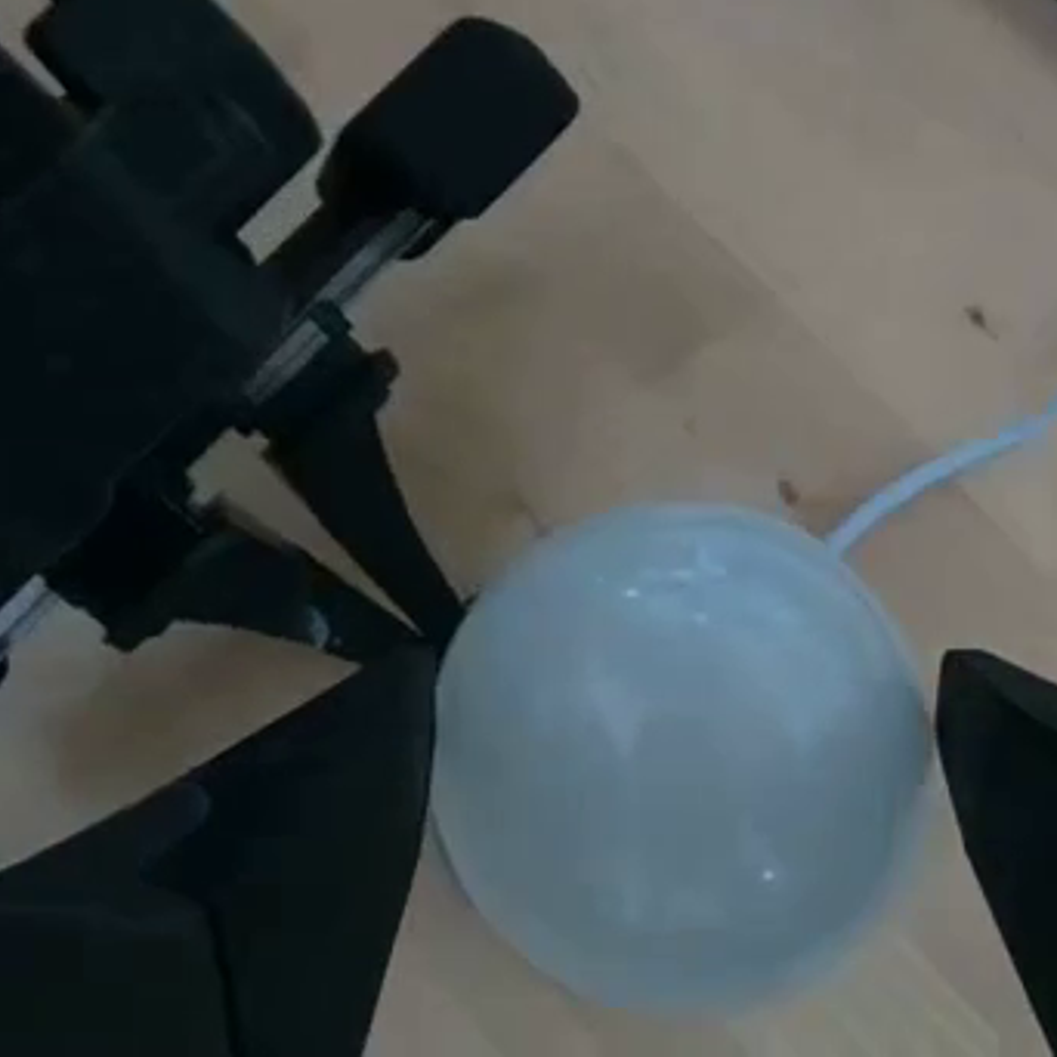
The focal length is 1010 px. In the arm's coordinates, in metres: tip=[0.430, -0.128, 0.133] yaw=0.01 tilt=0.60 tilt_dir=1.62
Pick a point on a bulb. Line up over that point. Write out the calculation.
Bulb: pixel (486, 780)
Where the gripper would land: (677, 678)
Gap right in the picture ~ -0.021 m
Gap up in the picture ~ -0.011 m
Picture right, in the arm's axes = (cos(yaw), sin(yaw)) = (cos(0.01), sin(0.01)) = (1.000, 0.010)
Picture up, in the arm's axes = (-sin(yaw), cos(yaw)) = (-0.010, 1.000)
Move = gap right * picture right + gap up * picture up = -0.021 * (1.000, 0.010) + (-0.011) * (-0.010, 1.000) = (-0.021, -0.011) m
New position = tip + move = (0.430, -0.128) + (-0.021, -0.011) = (0.409, -0.139) m
Distance to move = sqrt((-0.021)**2 + (-0.011)**2) = 0.024 m
Lined up before the move (within 0.02 m)? 0.024 >= 0.02, so no
